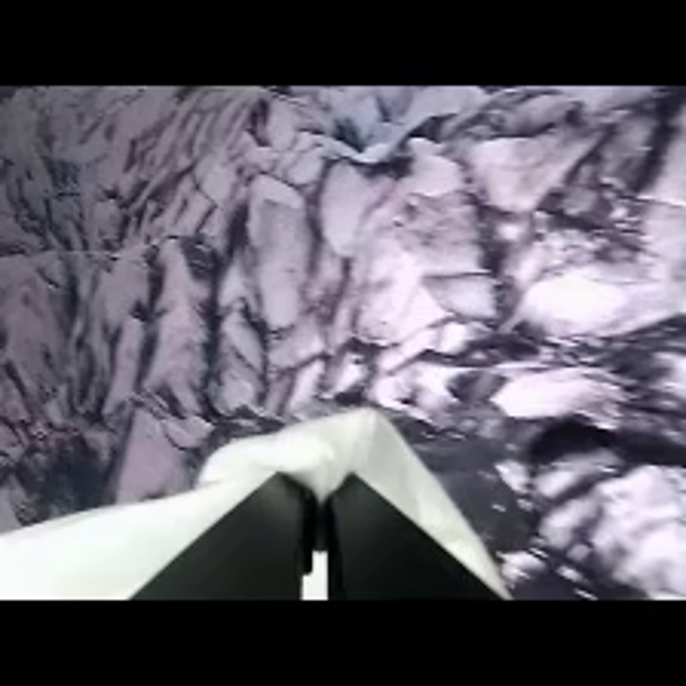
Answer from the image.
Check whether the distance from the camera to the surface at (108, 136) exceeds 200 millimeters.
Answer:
Yes.
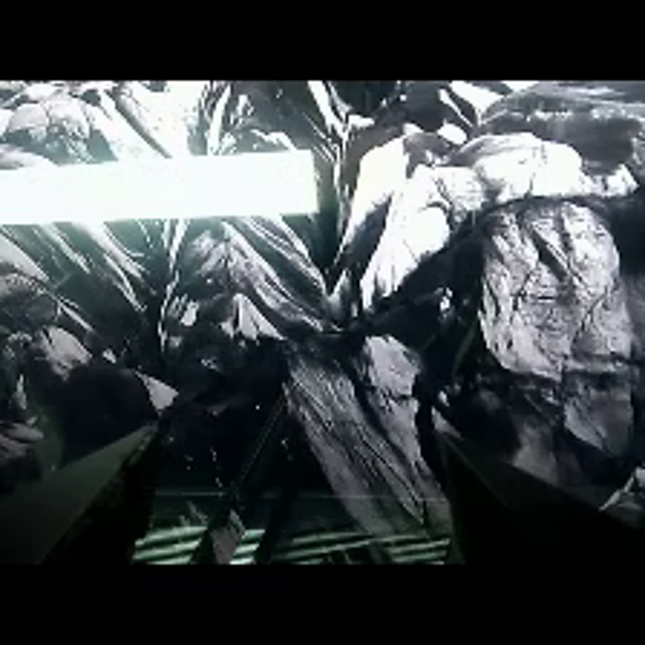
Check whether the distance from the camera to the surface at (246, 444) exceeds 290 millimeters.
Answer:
Yes.
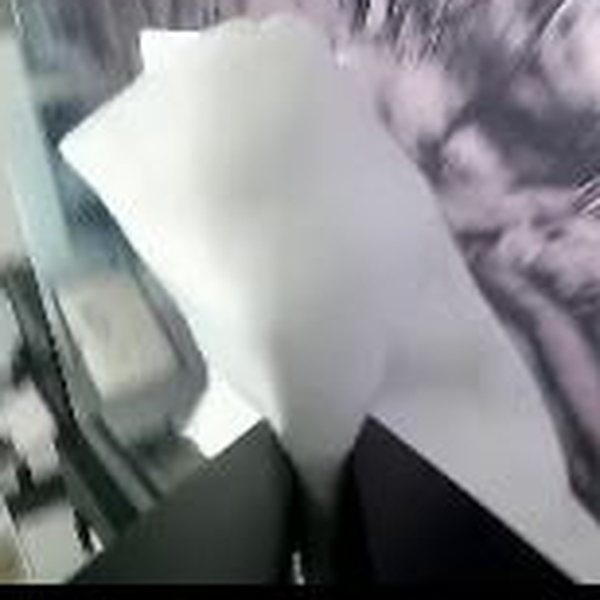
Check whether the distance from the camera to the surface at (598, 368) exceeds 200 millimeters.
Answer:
Yes.
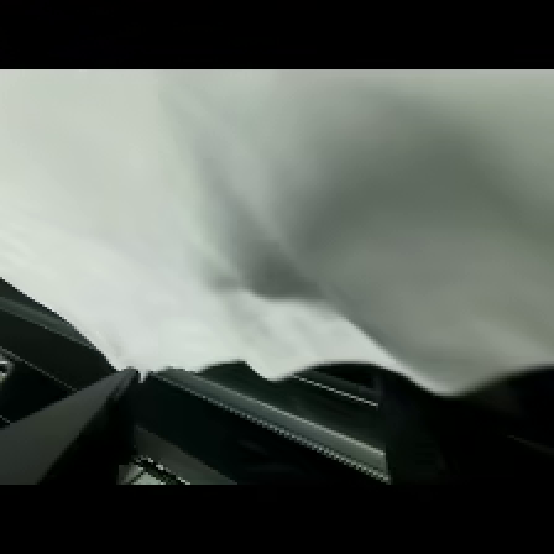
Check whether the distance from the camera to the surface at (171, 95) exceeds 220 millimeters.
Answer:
No.
